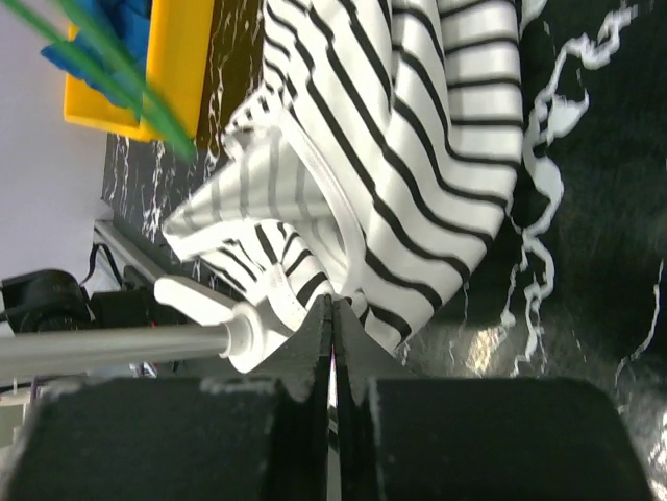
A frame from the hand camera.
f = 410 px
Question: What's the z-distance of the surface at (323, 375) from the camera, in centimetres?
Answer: 8 centimetres

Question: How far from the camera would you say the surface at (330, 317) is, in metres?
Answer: 0.12 metres

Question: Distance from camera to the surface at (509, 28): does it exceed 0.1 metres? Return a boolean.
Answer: True

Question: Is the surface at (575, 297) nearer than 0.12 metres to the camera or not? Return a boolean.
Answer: False

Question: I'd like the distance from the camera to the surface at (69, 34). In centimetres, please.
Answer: 62 centimetres

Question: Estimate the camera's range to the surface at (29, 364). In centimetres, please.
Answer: 22 centimetres

